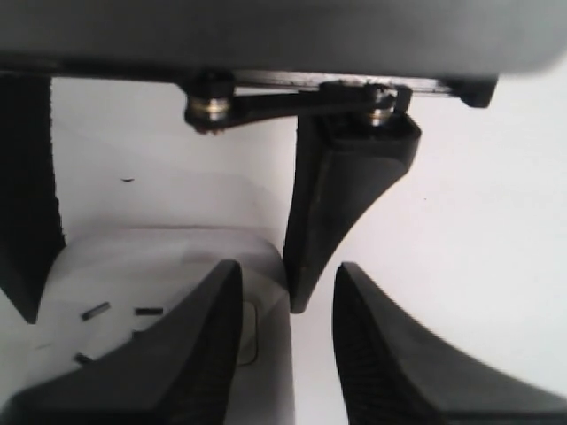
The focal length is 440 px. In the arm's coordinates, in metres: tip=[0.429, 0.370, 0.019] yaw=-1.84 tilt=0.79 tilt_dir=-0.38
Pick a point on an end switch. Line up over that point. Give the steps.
End switch: at (248, 333)
Going straight down, the gripper lands at: (281, 323)
Error right in the picture ≈ -0.010 m
Error up in the picture ≈ -0.003 m
Picture right, in the arm's axes = (cos(yaw), sin(yaw)) = (cos(-1.84), sin(-1.84)) = (-0.266, -0.964)
Picture up, in the arm's axes = (-sin(yaw), cos(yaw)) = (0.964, -0.266)
Move = error right · picture right + error up · picture up = -0.010 · (-0.266, -0.964) + (-0.003) · (0.964, -0.266) = (0.000, 0.010) m
New position = tip + move = (0.429, 0.370) + (0.000, 0.010) = (0.429, 0.380) m
Distance to move = √(0.000² + 0.010²) = 0.010 m
Lined up already (within 0.02 m)? 0.010 < 0.02, so yes
